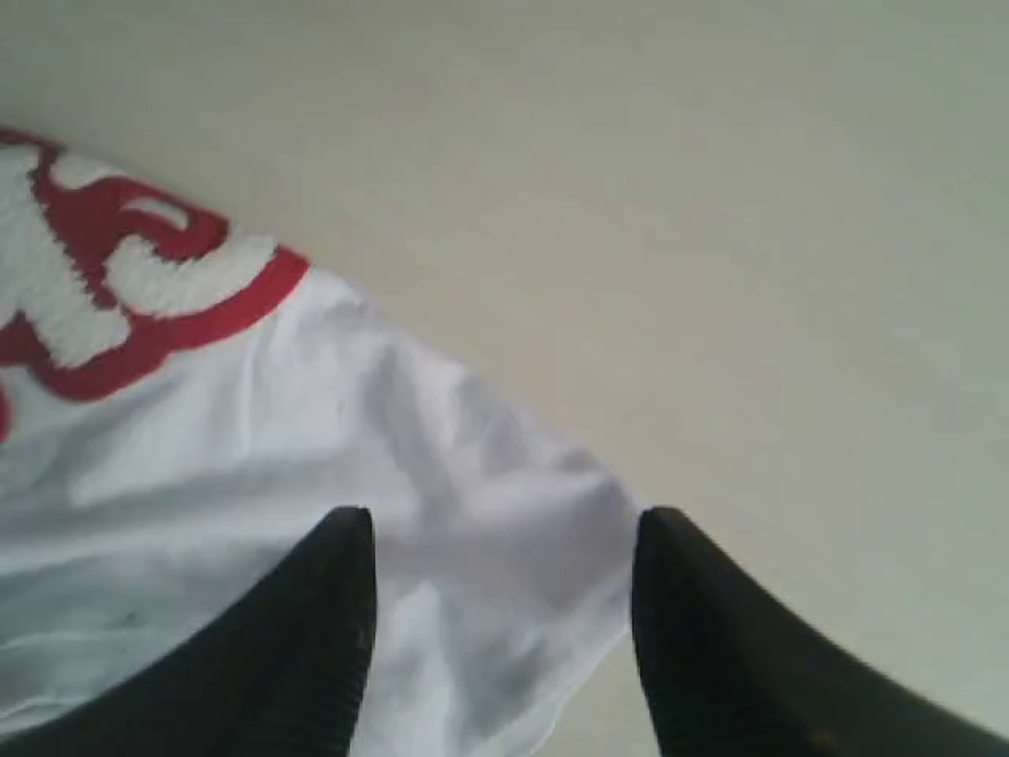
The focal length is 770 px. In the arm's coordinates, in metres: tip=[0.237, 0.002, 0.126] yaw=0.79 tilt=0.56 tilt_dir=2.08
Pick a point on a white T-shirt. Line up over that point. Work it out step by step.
White T-shirt: at (475, 522)
Where the gripper would land: (423, 521)
Offset right in the picture: about 0.018 m
Offset up in the picture: about -0.001 m
Picture right, in the arm's axes = (cos(yaw), sin(yaw)) = (cos(0.79), sin(0.79)) = (0.704, 0.710)
Picture up, in the arm's axes = (-sin(yaw), cos(yaw)) = (-0.710, 0.704)
Move = offset right * picture right + offset up * picture up = 0.018 * (0.704, 0.710) + (-0.001) * (-0.710, 0.704) = (0.013, 0.012) m
Target = tip + move = (0.237, 0.002) + (0.013, 0.012) = (0.250, 0.014) m
Distance to move = sqrt(0.013^2 + 0.012^2) = 0.018 m
Lined up before the move (within 0.02 m)? 0.018 < 0.02, so yes
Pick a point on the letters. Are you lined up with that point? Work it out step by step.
Letters: at (111, 284)
Where the gripper would land: (423, 521)
Offset right in the picture: about -0.101 m
Offset up in the picture: about 0.072 m
Picture right, in the arm's axes = (cos(yaw), sin(yaw)) = (cos(0.79), sin(0.79)) = (0.704, 0.710)
Picture up, in the arm's axes = (-sin(yaw), cos(yaw)) = (-0.710, 0.704)
Move = offset right * picture right + offset up * picture up = -0.101 * (0.704, 0.710) + 0.072 * (-0.710, 0.704) = (-0.122, -0.021) m
Target = tip + move = (0.237, 0.002) + (-0.122, -0.021) = (0.115, -0.019) m
Distance to move = sqrt((-0.122)^2 + (-0.021)^2) = 0.124 m
Lined up (within 0.02 m)? 0.124 >= 0.02, so no
